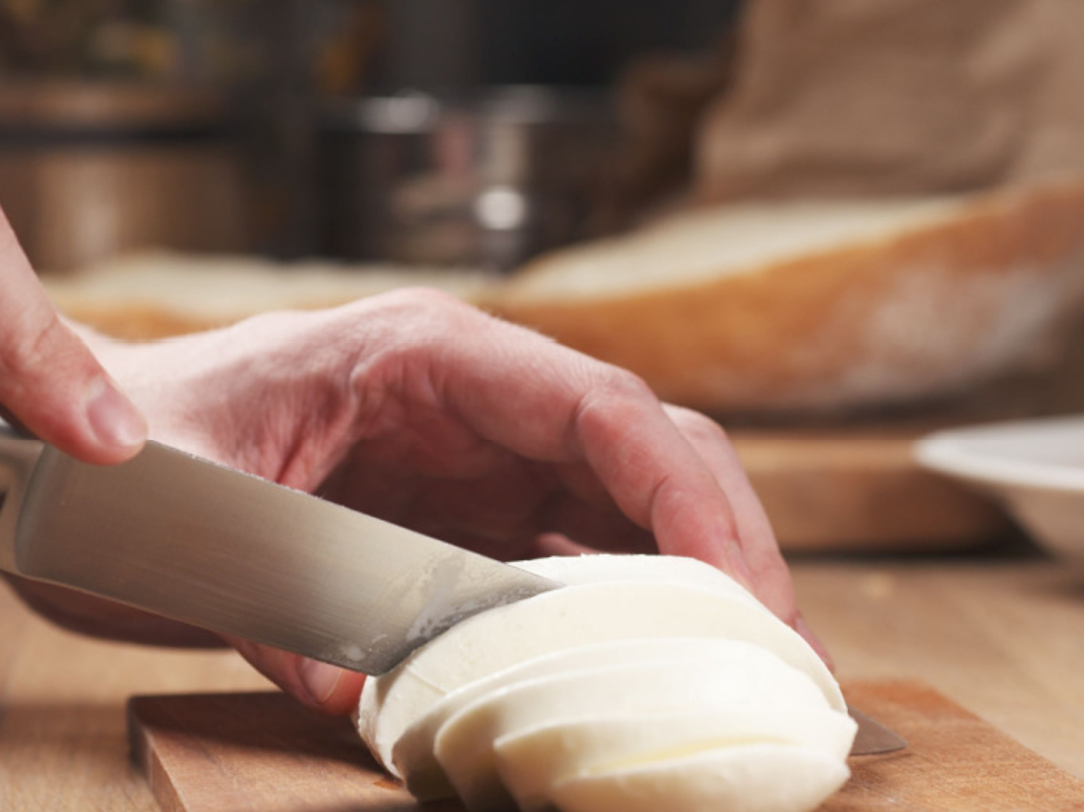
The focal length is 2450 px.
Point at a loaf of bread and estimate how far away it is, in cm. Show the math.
Position in the image: (814, 295)
Edge pixels: (507, 317), (1055, 274)
Size in the image = sqrt((1055 - 507)^2 + (317 - 274)^2) = 550 px
Actual size ≈ 15.4 cm
Distance = focal length * actual size / size in the image = 2450 * 15.4 / 550 = 68.6 cm
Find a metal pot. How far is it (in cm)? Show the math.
Position in the image: (460, 176)
Edge pixels: (317, 193), (610, 155)
Size in the image = sqrt((610 - 317)^2 + (193 - 155)^2) = 295 px
Actual size ≈ 10.6 cm
Distance = focal length * actual size / size in the image = 2450 * 10.6 / 295 = 88.0 cm
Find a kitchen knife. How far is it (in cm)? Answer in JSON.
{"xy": [165, 522], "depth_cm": 39.9}
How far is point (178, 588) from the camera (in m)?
0.403
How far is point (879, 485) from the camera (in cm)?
64.9
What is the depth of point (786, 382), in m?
0.688
